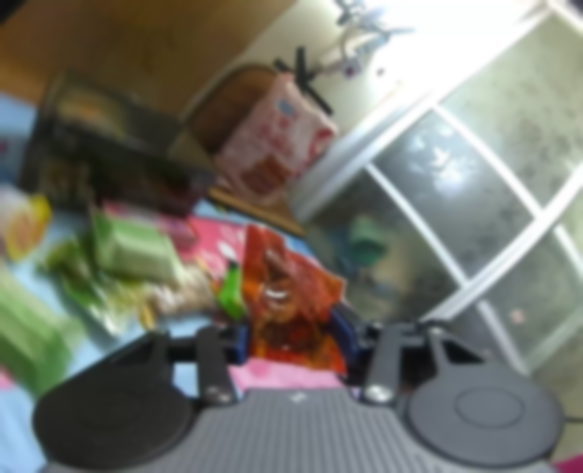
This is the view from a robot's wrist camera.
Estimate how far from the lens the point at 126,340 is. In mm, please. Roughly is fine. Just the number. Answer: 156
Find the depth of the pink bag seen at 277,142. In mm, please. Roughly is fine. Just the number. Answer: 438
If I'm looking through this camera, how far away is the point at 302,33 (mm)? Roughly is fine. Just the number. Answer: 373
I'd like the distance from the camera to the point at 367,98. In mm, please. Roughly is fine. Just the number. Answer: 607
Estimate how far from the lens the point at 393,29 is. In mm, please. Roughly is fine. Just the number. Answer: 430
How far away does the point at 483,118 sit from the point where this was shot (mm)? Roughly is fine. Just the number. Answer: 542
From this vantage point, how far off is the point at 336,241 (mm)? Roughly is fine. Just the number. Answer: 740
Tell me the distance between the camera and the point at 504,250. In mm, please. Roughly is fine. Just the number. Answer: 500
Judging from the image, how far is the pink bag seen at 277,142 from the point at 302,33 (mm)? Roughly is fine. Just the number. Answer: 219
